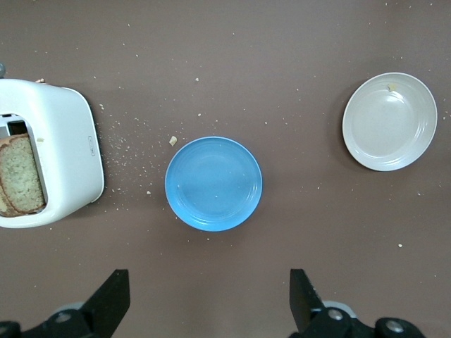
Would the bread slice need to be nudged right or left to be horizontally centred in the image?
Right
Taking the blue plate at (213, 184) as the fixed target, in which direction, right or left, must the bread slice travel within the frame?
Right
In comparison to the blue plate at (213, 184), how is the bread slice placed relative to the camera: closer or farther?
Closer
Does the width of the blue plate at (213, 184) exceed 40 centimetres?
No
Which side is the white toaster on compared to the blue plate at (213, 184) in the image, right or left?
Left
